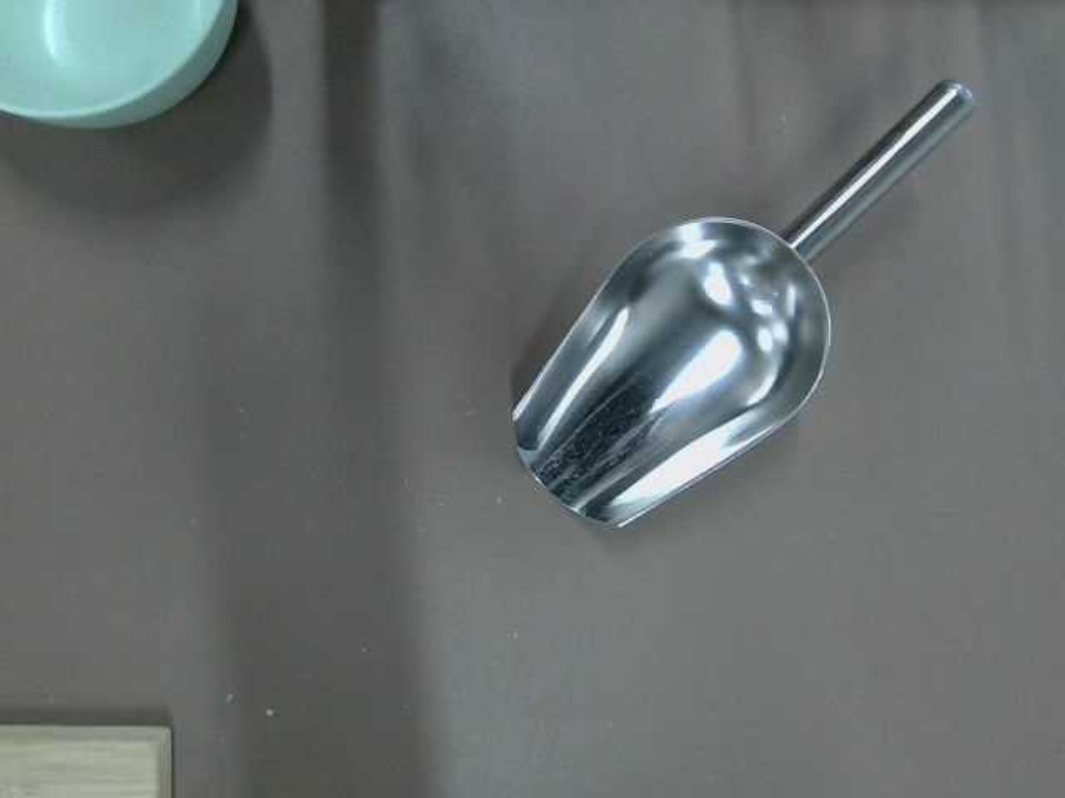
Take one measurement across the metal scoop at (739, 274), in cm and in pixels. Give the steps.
Real span: about 8.1 cm
Edges: (678, 225), (828, 346)
Span in the image = sqrt((828 - 678)^2 + (346 - 225)^2) = 193 px
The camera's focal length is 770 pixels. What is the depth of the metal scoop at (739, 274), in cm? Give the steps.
Distance = focal length * real span / span in the image = 770 * 8.1 / 193 = 32.3 cm
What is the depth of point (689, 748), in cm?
36.0
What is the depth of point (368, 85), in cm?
36.1
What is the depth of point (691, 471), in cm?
33.6
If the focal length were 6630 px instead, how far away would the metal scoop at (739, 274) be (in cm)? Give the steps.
Distance = focal length * real span / span in the image = 6630 * 8.1 / 193 = 278.3 cm
